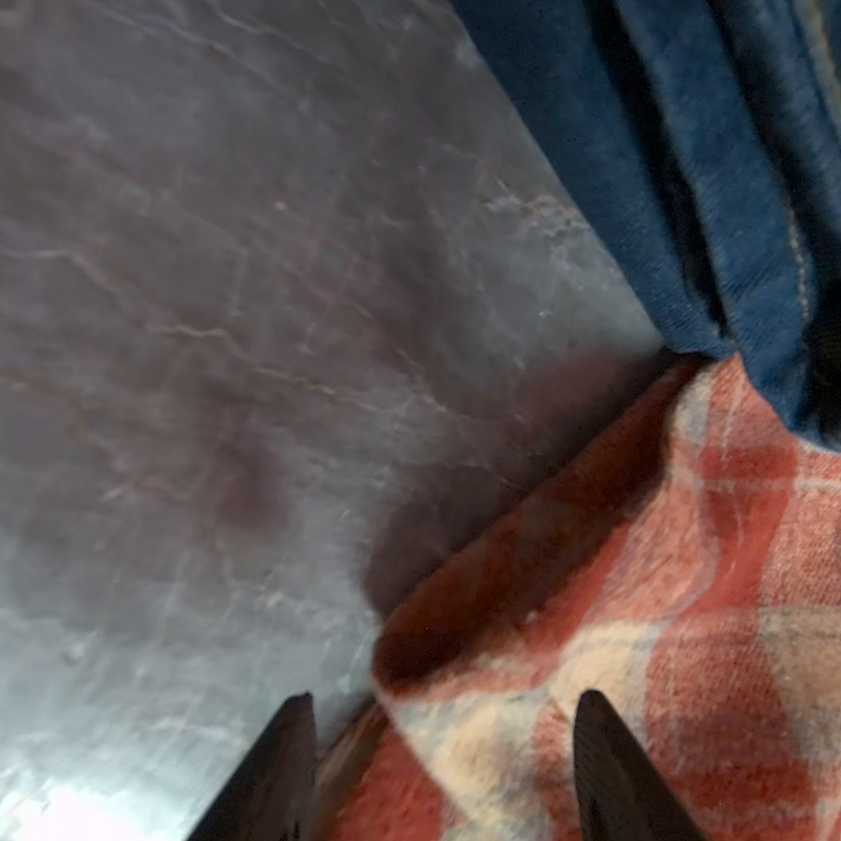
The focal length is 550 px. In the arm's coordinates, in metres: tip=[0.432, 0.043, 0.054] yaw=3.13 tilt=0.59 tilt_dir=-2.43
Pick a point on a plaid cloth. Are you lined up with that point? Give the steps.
Plaid cloth: pixel (787, 599)
Where the gripper would land: (358, 621)
Gap right in the picture ~ 0.143 m
Gap up in the picture ~ -0.016 m (as if seen from straight overhead; perspective puts the point's pixel above the landing spot)
Picture right, in the arm's axes = (cos(yaw), sin(yaw)) = (cos(3.13), sin(3.13)) = (-1.000, 0.012)
Picture up, in the arm's axes = (-sin(yaw), cos(yaw)) = (-0.012, -1.000)
Move = gap right * picture right + gap up * picture up = 0.143 * (-1.000, 0.012) + (-0.016) * (-0.012, -1.000) = (-0.143, 0.018) m
New position = tip + move = (0.432, 0.043) + (-0.143, 0.018) = (0.289, 0.061) m
Distance to move = sqrt((-0.143)**2 + 0.018**2) = 0.144 m
Lined up (within 0.02 m)? 0.144 >= 0.02, so no
